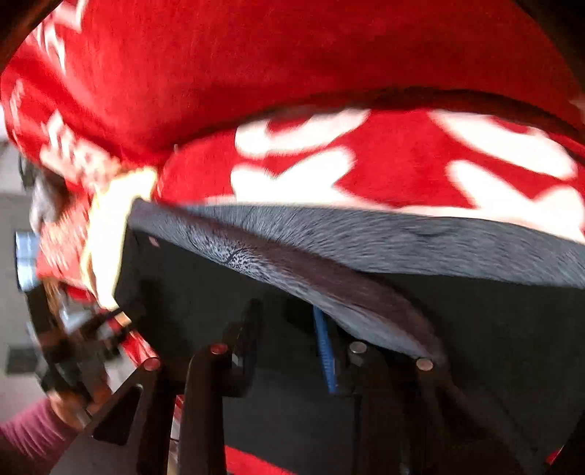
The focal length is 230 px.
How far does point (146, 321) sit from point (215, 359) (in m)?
0.243

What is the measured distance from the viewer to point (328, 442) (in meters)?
0.120

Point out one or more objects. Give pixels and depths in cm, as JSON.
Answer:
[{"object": "pants", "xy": [475, 329], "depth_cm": 9.9}]

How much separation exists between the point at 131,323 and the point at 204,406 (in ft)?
0.863

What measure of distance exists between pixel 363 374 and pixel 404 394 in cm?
1.9

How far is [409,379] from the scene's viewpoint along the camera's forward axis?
62 millimetres

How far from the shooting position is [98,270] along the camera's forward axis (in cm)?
50.9

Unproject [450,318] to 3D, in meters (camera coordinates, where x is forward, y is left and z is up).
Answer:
(0.109, -0.099, -0.042)

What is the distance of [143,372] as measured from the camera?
0.198 ft

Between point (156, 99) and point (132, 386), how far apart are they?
0.681ft

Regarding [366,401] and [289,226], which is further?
[289,226]

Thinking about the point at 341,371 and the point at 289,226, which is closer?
the point at 341,371

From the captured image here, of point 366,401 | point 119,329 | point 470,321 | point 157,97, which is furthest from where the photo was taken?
point 119,329

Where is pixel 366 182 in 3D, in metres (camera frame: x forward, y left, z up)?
(0.143, -0.051, 0.046)

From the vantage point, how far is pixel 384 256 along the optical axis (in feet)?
0.432

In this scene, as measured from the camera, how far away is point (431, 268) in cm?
12.0

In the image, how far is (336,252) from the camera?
0.145m

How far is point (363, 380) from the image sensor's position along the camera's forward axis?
6.3cm
